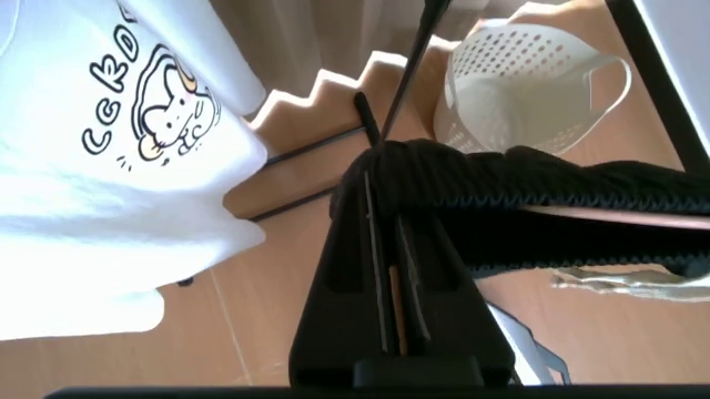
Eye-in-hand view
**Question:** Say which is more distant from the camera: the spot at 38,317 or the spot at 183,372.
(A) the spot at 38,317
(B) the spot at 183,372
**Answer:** (B)

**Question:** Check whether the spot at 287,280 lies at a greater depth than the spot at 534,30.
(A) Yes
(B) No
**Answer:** (A)

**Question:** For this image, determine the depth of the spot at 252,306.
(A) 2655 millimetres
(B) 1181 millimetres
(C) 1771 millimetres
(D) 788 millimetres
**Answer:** (B)

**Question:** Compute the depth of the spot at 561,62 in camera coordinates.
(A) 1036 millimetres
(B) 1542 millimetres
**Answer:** (A)

